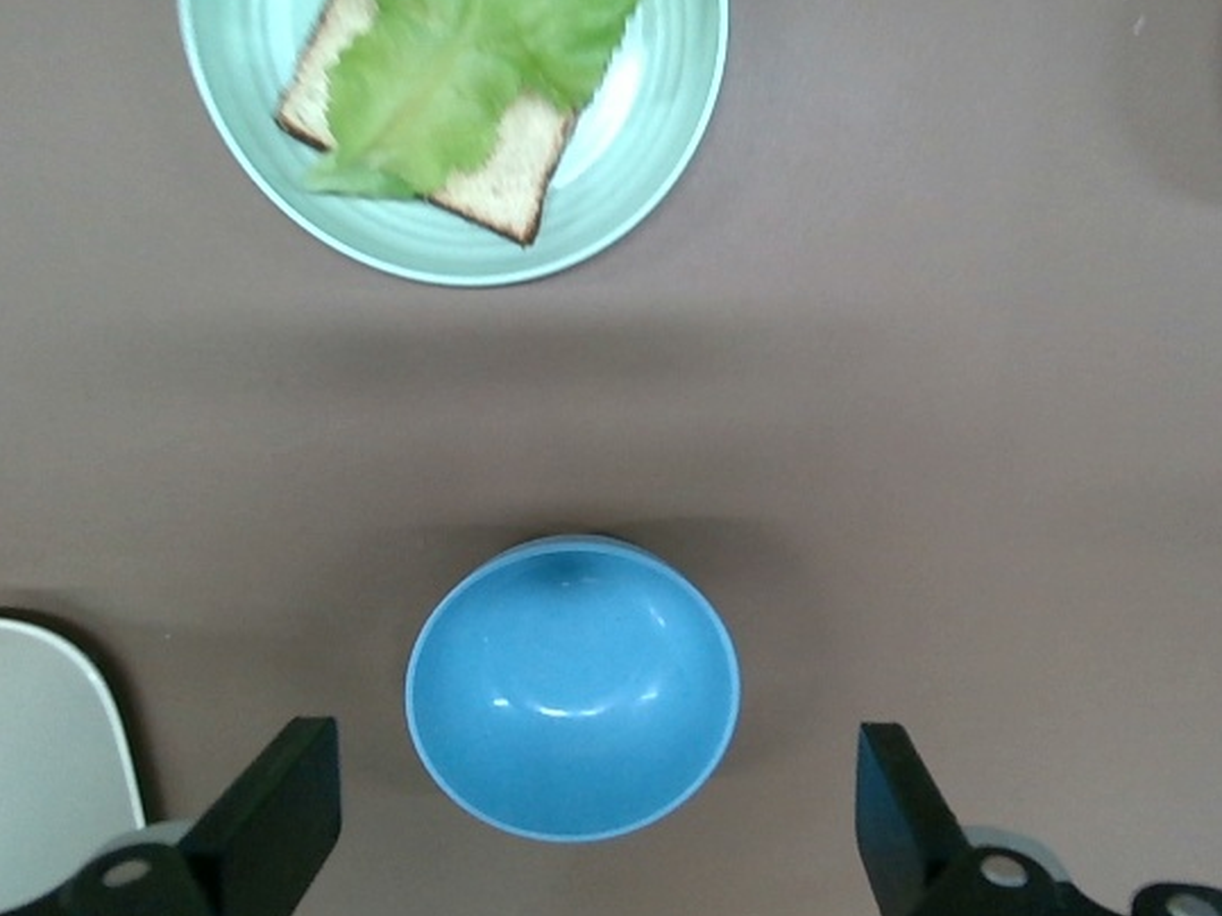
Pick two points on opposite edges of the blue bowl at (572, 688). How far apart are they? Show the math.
Actual size ≈ 13.1 cm
Opposite edges: (462, 582), (682, 802)
Size in pixels = √((682 - 462)² + (802 - 582)²) = 311 px
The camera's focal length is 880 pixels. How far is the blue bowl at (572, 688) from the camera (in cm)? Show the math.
Depth = focal length × actual size / size in pixels = 880 × 13.1 / 311 = 37.1 cm
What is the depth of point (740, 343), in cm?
38.2
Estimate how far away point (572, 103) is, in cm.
33.1
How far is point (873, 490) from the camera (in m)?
0.402
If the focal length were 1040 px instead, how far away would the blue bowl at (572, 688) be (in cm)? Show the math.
Depth = focal length × actual size / size in pixels = 1040 × 13.1 / 311 = 43.8 cm
